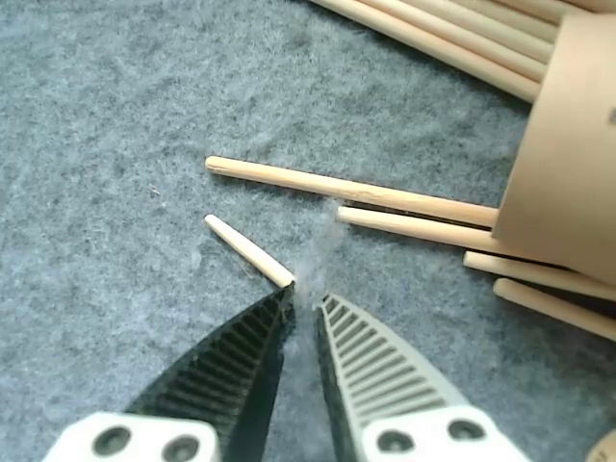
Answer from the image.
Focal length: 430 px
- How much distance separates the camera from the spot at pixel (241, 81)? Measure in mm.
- 153 millimetres
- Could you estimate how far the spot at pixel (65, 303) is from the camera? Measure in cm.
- 15.7 centimetres
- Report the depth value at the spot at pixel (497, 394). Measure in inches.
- 5.0 inches
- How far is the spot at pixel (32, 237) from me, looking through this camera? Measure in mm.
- 163 millimetres
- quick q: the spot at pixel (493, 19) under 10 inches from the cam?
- yes
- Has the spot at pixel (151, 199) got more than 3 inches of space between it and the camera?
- yes
